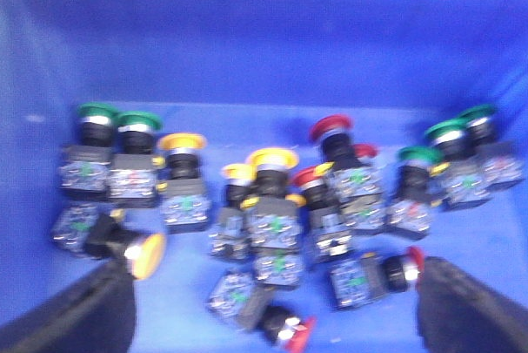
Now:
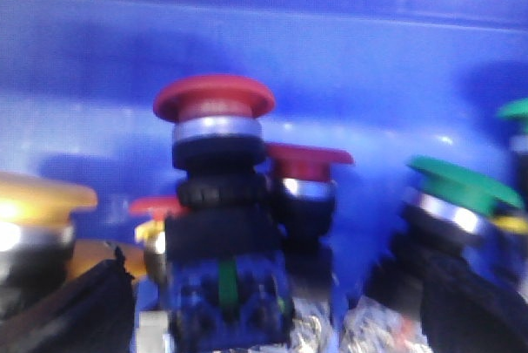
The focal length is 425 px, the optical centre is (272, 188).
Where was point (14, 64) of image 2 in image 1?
[221, 131]
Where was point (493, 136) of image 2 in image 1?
[422, 147]
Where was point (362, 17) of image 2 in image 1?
[363, 108]
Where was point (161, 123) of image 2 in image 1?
[289, 150]
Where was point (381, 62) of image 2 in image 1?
[374, 123]
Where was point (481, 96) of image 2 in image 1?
[414, 133]
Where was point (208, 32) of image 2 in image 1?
[303, 115]
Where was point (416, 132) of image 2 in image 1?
[393, 147]
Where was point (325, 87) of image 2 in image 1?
[355, 133]
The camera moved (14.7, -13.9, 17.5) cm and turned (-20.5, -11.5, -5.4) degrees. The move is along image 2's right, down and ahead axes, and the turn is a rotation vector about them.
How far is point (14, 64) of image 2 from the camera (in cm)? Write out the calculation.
In image 1: (221, 131)
Lens distortion: small
Corrected for the turn = (221, 131) rotated by (20.5, 11.5, 5.4) degrees = (321, -40)
Shift in x = 321 - 14 = 307 px
Pixels from centre = 321 - 272 = 49 px
Depth = (focal length * move right - pixels from centre * move ahead) / shift = (425 * 14.7 - 49 * 17.5) / 307 = (6247.5 - 857.5) / 307 = 5390 / 307 = 17.6 cm
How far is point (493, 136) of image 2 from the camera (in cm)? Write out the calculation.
In image 1: (422, 147)
Lens distortion: small
Corrected for the turn = (422, 147) rotated by (20.5, 11.5, 5.4) degrees = (563, -11)
Shift in y = -11 - 136 = -147 px
Pixels from centre = -11 - 188 = -199 px
Depth = (focal length * move down - pixels from centre * move ahead) / shift = (425 * (-13.9) - (-199) * 17.5) / (-147) = (-5907.5 - (-3482.5)) / (-147) = -2425 / (-147) = 16.5 cm
